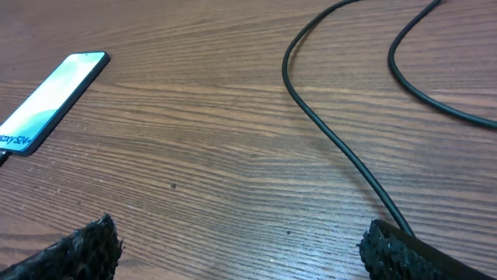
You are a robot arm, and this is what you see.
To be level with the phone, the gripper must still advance 18.9 centimeters.
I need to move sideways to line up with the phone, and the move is 24.1 centimeters to the left.
